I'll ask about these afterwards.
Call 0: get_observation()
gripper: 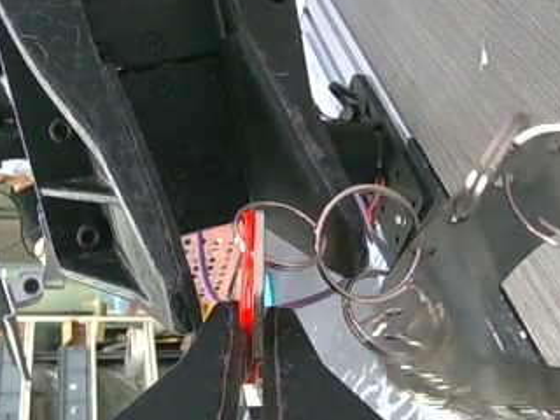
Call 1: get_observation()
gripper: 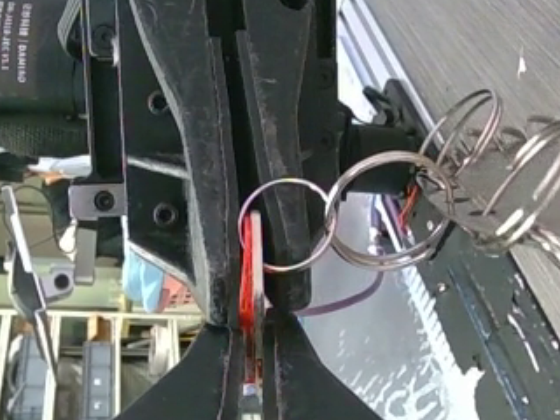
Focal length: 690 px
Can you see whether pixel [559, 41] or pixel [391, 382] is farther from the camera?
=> Pixel [391, 382]
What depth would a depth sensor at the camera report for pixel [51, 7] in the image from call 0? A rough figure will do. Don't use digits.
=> Sixteen centimetres
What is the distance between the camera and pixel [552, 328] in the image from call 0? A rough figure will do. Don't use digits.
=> Forty-two centimetres
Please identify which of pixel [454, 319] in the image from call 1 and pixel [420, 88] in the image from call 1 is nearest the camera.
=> Pixel [454, 319] in the image from call 1
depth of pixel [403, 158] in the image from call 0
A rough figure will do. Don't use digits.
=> Fifty-nine centimetres
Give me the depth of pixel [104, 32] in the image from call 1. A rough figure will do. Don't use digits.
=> Eighteen centimetres
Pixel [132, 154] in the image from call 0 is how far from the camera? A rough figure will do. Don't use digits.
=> Fifteen centimetres
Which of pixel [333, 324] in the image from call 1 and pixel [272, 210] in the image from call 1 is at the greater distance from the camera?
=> Pixel [333, 324] in the image from call 1
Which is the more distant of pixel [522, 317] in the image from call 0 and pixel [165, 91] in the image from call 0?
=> Pixel [522, 317] in the image from call 0
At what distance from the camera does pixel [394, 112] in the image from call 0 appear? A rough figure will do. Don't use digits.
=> Sixty-three centimetres
